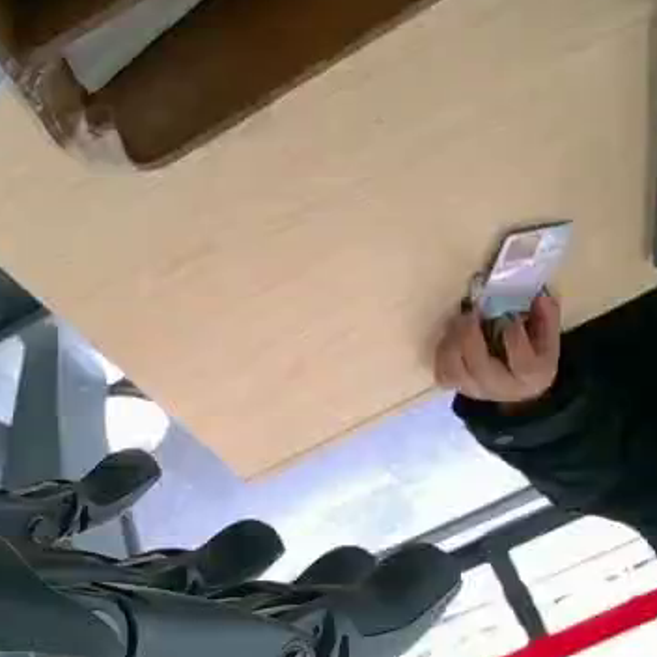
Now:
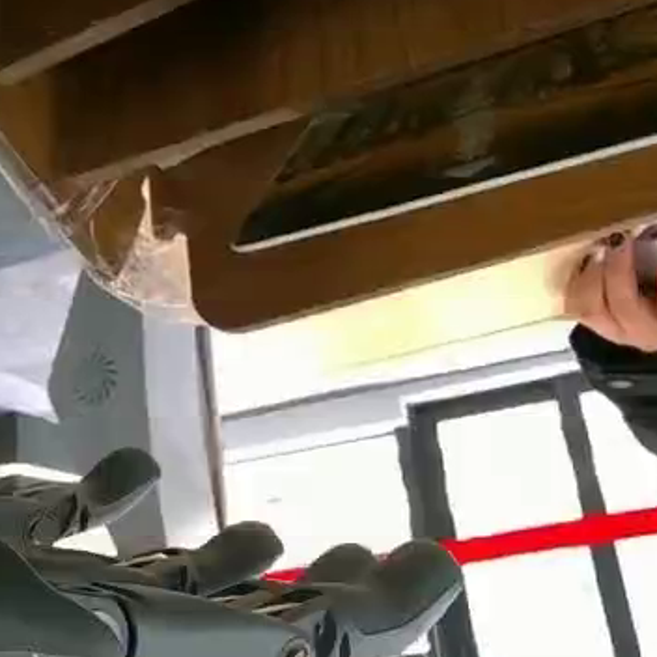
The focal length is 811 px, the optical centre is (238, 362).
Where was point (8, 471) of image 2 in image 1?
out of view
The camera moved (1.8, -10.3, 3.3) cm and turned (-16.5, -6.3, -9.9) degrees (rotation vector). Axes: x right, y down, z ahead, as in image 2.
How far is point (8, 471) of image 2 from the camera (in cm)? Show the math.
Match in image 1: out of view, so can't triangulate
Depth by eye ≈ 305.1 cm
